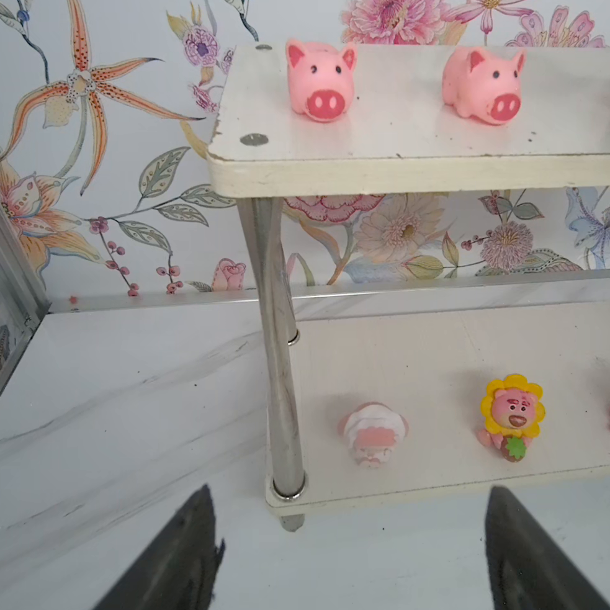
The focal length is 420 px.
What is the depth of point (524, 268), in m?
0.730
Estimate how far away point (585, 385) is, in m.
0.446
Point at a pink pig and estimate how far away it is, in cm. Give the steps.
Position in the image: (318, 66)
Endpoints: (288, 79), (353, 83)
Size in the image = sqrt((353 - 288)**2 + (83 - 79)**2) = 65 px
Real size ~ 3.0 cm
Distance = focal length * real size / size in the image = 420 * 3.0 / 65 = 19.4 cm
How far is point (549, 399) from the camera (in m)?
0.430
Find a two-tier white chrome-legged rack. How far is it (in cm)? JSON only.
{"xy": [417, 361], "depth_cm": 45.9}
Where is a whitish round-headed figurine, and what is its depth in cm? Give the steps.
Position in the image: (372, 429)
Endpoints: (347, 415), (393, 449)
Size in the image = sqrt((393 - 347)**2 + (449 - 415)**2) = 57 px
Real size ~ 4.7 cm
Distance = focal length * real size / size in the image = 420 * 4.7 / 57 = 34.6 cm
